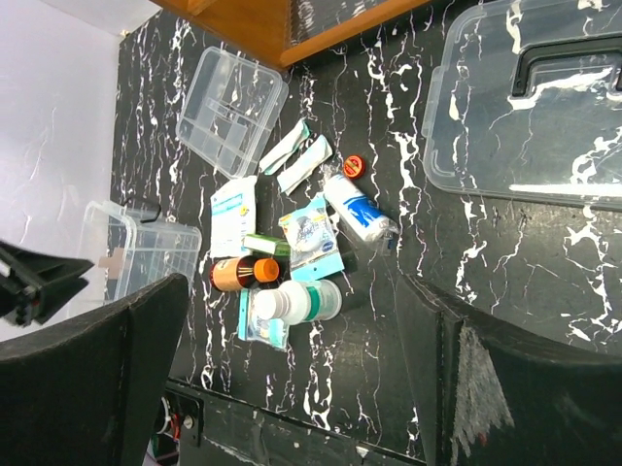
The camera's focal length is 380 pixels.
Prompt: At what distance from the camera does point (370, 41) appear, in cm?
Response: approximately 43.4 cm

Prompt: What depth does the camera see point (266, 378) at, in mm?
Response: approximately 497 mm

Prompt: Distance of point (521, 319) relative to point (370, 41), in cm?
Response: approximately 33.4 cm

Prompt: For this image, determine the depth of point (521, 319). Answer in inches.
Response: approximately 12.5 in

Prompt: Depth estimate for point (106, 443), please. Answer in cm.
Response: approximately 8.5 cm

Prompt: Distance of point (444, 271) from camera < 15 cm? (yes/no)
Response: no

